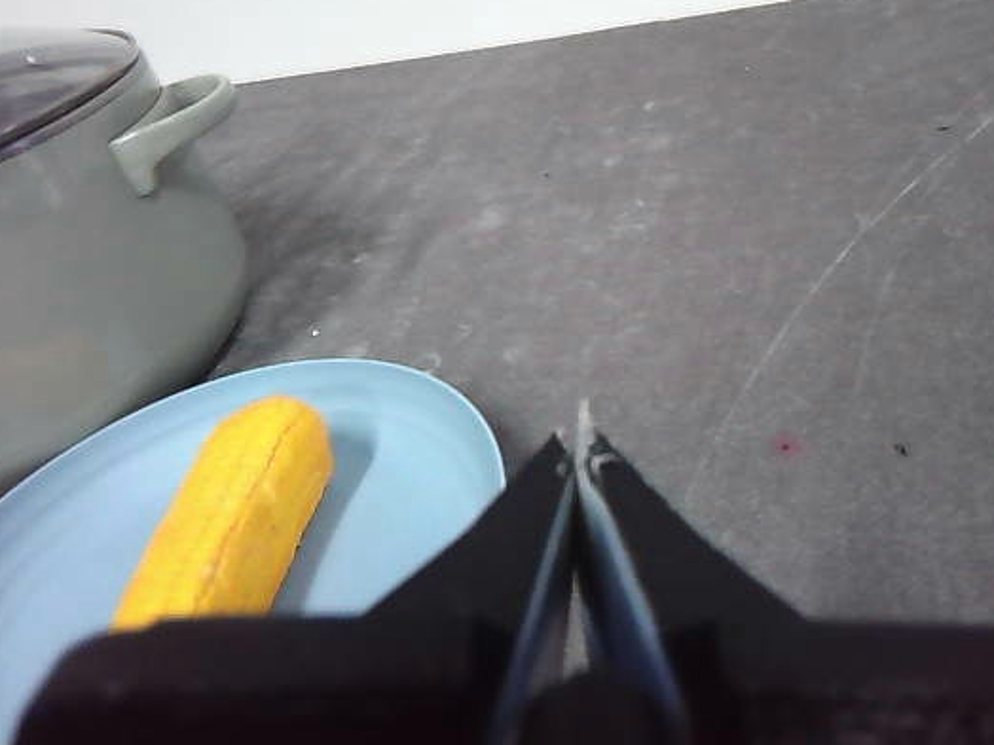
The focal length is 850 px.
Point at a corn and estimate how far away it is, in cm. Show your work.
Pixel: (219, 554)
Edge pixels: (176, 499), (291, 556)
Apparent size = √((291 − 176)² + (556 − 499)²) = 128 px
True size ≈ 4.0 cm
Distance = focal length × true size ÷ apparent size = 850 × 4.0 ÷ 128 = 26.6 cm
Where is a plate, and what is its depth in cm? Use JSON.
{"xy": [46, 560], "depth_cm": 30.3}
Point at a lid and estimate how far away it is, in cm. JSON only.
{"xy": [63, 61], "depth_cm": 43.8}
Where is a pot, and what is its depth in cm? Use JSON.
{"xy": [101, 243], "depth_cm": 32.6}
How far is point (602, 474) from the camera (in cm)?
11.1
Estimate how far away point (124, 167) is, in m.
0.334
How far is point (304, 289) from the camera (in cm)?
45.6
